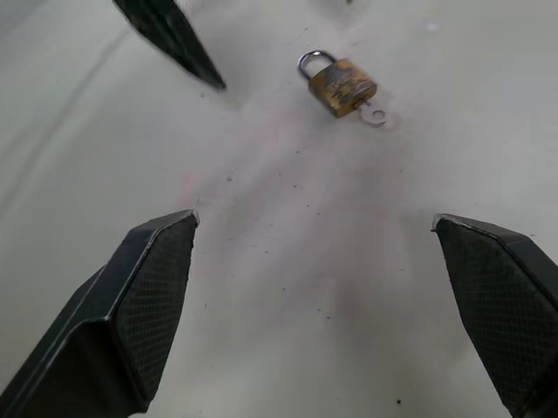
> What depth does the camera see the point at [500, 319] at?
7.1 cm
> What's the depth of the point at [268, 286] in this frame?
11.9 cm
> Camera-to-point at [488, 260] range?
7.6 cm
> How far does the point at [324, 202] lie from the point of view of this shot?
13.0 cm
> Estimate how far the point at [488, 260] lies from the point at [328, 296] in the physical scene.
5.1 cm
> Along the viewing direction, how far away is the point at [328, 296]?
11.3 cm
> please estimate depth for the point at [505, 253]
7.1 cm
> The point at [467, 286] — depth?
8.4 cm
